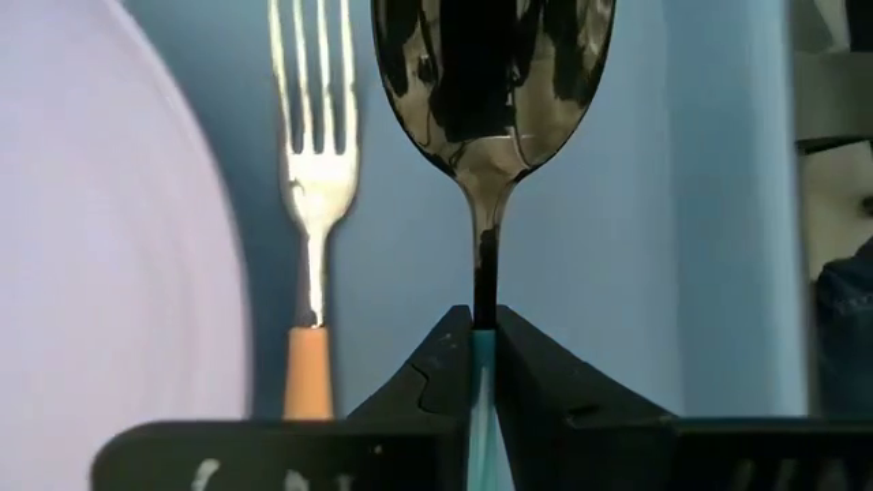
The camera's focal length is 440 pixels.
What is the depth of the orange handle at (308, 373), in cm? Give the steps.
Actual size ≈ 1.2 cm
Edge pixels: (287, 373), (329, 373)
Size in pixels = 329 − 287 = 42 px
Depth = focal length × actual size / size in pixels = 440 × 1.2 / 42 = 12.6 cm
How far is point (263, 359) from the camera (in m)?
0.136
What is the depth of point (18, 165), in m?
0.128
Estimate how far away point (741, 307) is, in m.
0.122
